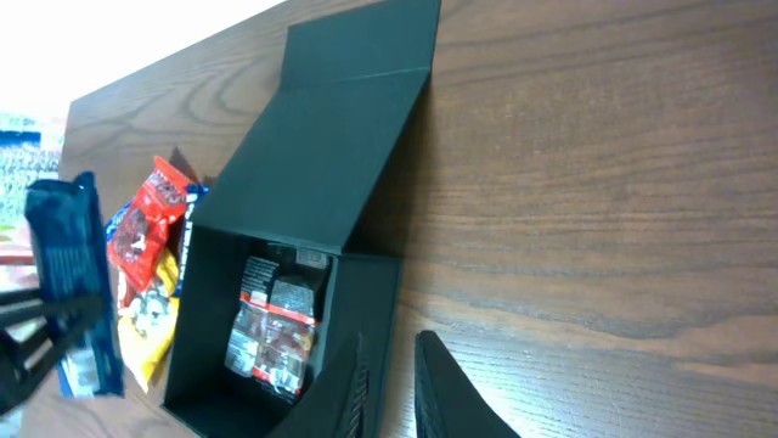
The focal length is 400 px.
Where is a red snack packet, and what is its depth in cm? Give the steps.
Position in the image: (158, 207)
Endpoints: (125, 272), (176, 169)
Size in pixels = sqrt((176 - 125)**2 + (272 - 169)**2) = 115 px
True size ~ 15.1 cm
Depth = focal length * true size / size in pixels = 400 * 15.1 / 115 = 52.5 cm
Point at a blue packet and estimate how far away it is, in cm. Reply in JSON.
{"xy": [63, 205], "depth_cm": 28.6}
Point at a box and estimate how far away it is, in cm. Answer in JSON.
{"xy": [298, 178], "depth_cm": 33.6}
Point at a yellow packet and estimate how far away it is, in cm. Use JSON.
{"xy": [147, 323], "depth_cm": 50.2}
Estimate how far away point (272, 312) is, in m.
0.39
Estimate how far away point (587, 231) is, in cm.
25.6
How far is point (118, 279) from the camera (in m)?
0.63
